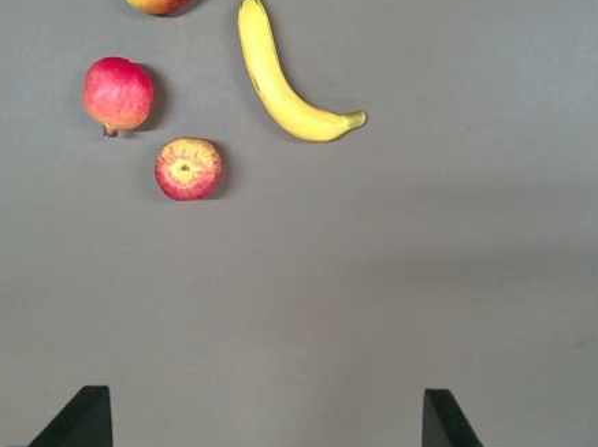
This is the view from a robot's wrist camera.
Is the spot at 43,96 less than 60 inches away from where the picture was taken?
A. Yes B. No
A
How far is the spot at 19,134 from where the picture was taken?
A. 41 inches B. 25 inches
B
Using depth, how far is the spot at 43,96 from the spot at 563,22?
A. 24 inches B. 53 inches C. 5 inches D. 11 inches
A
